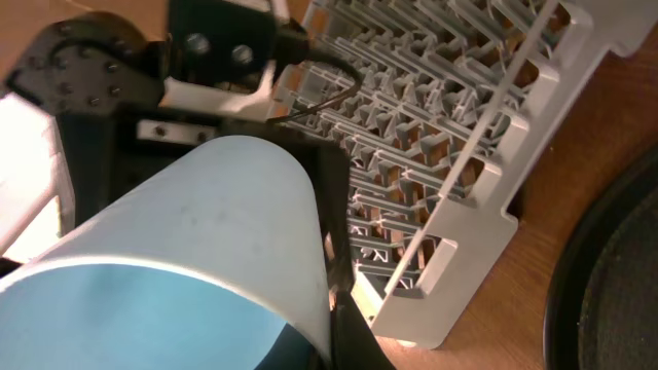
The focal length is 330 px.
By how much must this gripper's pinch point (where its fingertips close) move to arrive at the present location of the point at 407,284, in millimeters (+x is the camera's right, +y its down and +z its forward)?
(73, 55, 203)

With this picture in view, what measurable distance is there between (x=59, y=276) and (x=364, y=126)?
0.465 metres

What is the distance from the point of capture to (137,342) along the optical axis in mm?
89

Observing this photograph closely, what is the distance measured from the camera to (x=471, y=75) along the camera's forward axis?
360 millimetres

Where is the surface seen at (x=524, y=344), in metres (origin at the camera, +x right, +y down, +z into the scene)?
(0.166, 0.134, 0.276)

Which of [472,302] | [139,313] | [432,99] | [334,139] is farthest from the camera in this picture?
[334,139]

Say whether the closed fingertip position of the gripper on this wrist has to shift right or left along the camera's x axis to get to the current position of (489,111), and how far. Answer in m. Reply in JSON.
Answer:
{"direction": "right", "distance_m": 0.118}

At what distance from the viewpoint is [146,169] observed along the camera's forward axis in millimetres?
167

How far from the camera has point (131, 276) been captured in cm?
9.5

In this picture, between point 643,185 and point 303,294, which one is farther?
point 643,185

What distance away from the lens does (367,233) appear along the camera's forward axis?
1.483 feet

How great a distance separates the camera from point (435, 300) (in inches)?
11.97

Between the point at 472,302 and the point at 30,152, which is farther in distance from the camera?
the point at 472,302

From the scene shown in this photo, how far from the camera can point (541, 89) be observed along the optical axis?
25.0 cm

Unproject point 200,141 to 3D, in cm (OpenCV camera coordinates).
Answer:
(-6.3, -2.2, 16.8)

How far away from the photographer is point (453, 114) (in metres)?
0.376

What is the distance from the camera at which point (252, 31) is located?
13.5 centimetres

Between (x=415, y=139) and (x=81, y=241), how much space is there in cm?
41.5

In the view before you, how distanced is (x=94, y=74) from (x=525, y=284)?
0.353 metres

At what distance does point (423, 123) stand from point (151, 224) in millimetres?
387

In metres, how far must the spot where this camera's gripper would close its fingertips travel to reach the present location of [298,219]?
0.026

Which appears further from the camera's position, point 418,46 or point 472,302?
point 418,46

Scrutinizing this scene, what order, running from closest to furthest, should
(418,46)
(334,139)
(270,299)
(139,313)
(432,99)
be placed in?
(270,299), (139,313), (432,99), (418,46), (334,139)

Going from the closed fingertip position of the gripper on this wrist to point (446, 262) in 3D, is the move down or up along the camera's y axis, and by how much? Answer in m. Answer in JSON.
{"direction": "down", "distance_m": 0.033}

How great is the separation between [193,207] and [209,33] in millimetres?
86

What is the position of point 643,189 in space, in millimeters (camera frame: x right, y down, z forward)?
(220, 4, 229)

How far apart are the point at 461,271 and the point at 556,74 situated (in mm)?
176
